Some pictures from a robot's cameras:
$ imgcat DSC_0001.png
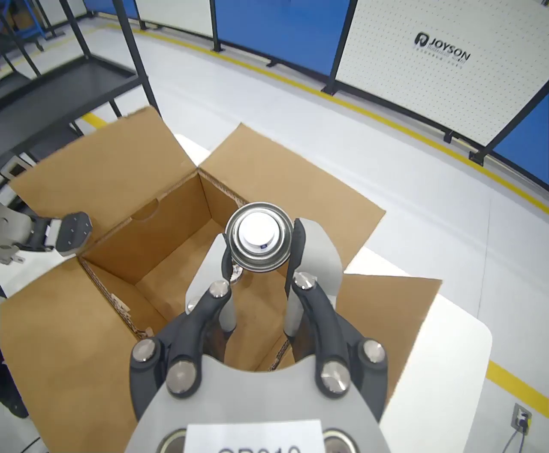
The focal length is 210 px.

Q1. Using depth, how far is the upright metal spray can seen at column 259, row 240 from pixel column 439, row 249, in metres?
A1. Approximately 1.528 metres

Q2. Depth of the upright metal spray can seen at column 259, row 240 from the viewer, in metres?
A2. Approximately 0.116 metres

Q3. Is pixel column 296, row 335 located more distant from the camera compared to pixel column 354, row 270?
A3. No

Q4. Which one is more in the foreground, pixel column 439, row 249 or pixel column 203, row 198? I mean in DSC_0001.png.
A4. Pixel column 203, row 198

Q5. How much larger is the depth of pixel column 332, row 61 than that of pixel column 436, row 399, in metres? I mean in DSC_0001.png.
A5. Approximately 1.514 metres

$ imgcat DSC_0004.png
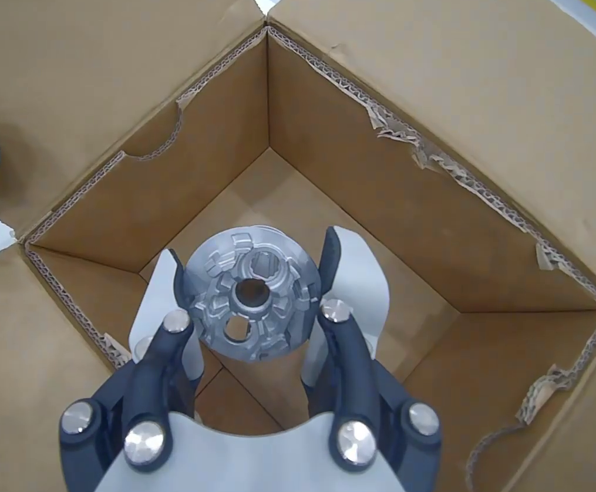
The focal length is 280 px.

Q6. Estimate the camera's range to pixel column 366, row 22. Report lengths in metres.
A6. Approximately 0.192 metres

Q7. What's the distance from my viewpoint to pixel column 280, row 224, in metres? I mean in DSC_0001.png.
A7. Approximately 0.121 metres

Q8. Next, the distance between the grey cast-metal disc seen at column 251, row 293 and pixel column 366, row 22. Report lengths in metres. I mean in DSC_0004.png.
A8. Approximately 0.203 metres

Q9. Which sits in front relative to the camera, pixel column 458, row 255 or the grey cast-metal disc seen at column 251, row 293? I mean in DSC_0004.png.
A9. The grey cast-metal disc seen at column 251, row 293

